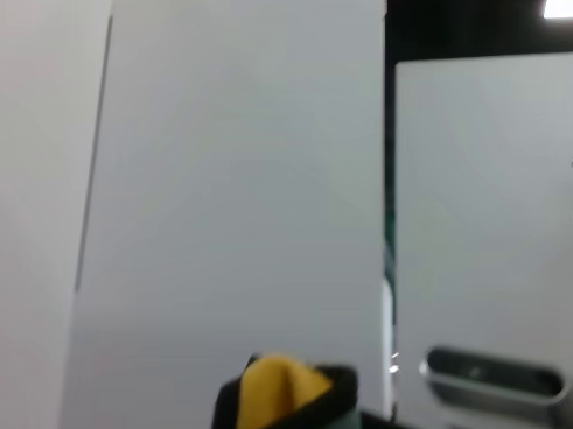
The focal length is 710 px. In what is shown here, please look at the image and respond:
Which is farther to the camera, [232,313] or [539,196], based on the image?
[539,196]

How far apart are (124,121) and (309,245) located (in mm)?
314

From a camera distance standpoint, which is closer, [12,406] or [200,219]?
[12,406]

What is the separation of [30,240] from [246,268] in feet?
0.834

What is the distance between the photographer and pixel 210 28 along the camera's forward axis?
100.2 centimetres

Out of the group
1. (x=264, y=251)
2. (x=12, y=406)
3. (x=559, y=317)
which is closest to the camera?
(x=12, y=406)

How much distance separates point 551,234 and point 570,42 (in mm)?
2916

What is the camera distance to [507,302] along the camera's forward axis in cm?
130.2

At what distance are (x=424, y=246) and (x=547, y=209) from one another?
0.240 meters

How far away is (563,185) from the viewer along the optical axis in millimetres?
1370

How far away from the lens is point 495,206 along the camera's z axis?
1.378 m

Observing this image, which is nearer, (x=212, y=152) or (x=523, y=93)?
(x=212, y=152)

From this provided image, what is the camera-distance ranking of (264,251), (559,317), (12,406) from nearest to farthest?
(12,406)
(264,251)
(559,317)

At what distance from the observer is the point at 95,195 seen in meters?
0.938

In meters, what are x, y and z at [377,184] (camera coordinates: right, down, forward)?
(0.114, -0.038, 0.895)

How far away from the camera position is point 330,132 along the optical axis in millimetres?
926

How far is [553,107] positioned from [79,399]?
1071 mm

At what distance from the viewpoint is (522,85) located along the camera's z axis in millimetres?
1476

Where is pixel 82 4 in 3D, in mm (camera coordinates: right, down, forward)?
(-273, -283, 955)

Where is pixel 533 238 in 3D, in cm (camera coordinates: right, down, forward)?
(46.1, 4.5, 133.9)

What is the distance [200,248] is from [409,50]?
347.4 cm

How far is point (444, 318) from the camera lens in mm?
1310

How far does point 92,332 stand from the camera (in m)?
0.877
